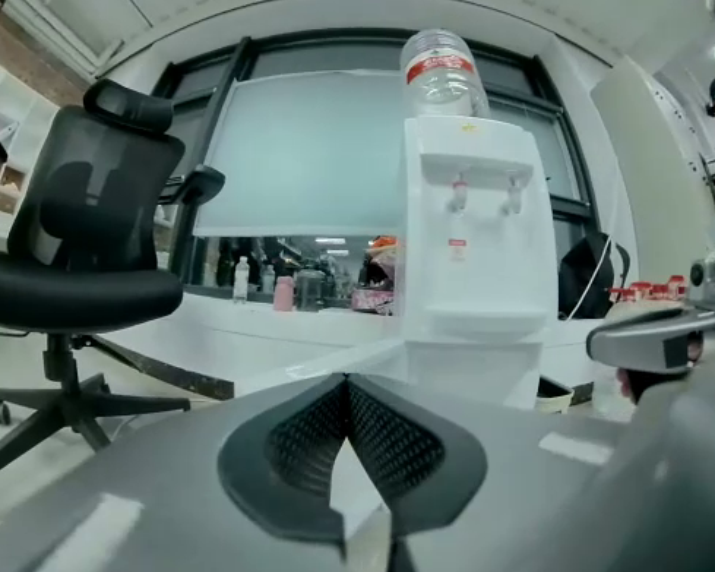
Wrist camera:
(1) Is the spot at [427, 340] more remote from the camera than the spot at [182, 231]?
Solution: no
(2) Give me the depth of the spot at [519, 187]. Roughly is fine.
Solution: About 38 centimeters from the camera.
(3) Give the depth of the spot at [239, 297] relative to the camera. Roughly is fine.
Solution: 95 centimeters.
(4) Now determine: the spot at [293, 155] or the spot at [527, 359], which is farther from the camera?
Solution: The spot at [293, 155] lies farther out.
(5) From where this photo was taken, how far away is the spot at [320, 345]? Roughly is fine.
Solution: 74 centimeters from the camera.
